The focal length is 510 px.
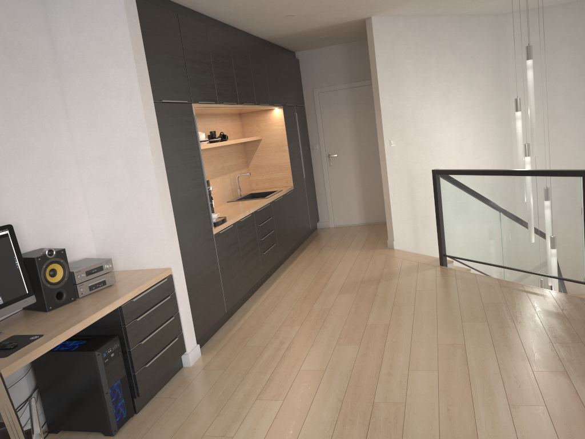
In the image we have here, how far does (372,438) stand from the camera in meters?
2.58

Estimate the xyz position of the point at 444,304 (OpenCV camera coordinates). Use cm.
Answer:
(126, 71, 420)

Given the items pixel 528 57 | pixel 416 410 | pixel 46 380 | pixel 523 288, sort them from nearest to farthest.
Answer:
pixel 416 410 < pixel 46 380 < pixel 523 288 < pixel 528 57

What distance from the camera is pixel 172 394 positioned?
10.9ft

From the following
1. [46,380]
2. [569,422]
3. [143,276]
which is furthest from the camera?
[143,276]

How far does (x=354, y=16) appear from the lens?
557cm

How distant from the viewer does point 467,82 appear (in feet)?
21.4

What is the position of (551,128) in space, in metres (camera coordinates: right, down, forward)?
(3.51, -1.24, 6.88)

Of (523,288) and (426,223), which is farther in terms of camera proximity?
(426,223)

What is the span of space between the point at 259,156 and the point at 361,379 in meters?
4.12

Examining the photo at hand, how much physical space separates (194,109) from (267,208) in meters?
1.54

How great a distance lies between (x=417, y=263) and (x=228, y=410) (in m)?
3.06

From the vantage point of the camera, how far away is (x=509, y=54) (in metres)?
6.83

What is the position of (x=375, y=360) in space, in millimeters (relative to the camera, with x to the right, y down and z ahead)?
(558, 945, 3399)

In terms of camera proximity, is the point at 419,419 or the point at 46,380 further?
the point at 46,380

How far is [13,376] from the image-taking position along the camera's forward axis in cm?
294

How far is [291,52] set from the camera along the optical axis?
24.2ft

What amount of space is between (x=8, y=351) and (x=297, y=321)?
92.8 inches

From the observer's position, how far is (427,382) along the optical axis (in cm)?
304

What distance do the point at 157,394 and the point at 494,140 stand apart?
5513mm

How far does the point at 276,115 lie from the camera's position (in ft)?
21.6

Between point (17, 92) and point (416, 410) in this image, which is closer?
point (416, 410)

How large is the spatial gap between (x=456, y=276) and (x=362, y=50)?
12.8 ft
